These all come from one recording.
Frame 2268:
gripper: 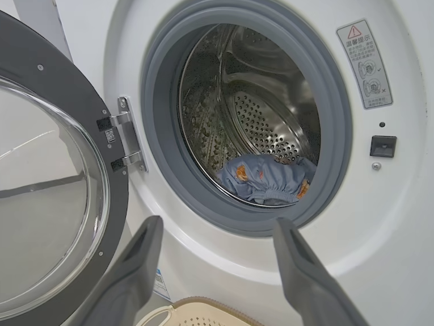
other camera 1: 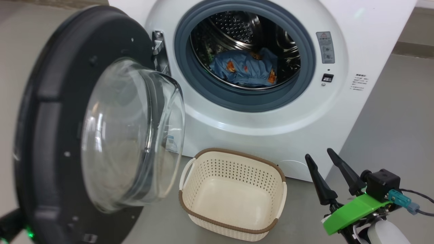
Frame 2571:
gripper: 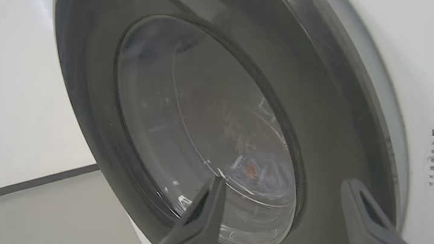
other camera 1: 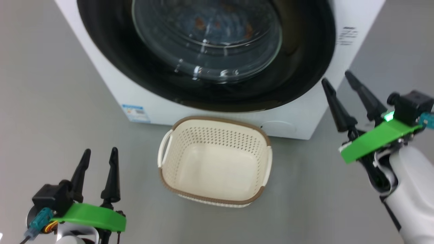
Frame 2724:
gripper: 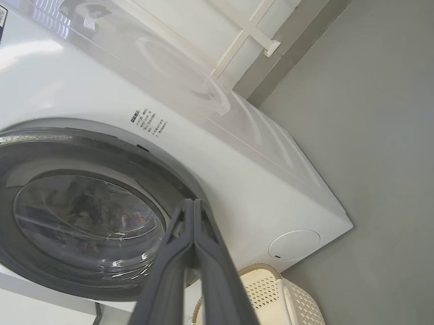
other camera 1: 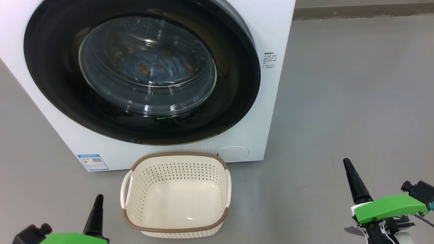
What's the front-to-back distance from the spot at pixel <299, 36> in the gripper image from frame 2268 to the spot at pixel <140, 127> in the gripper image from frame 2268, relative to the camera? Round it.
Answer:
19 cm
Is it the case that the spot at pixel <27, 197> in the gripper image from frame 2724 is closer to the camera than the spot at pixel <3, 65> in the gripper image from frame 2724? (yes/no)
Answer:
no
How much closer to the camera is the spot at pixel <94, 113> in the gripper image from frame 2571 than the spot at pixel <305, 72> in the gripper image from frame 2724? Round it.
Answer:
50 cm
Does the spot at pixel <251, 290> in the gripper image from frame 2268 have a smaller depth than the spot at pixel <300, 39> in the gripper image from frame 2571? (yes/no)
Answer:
no
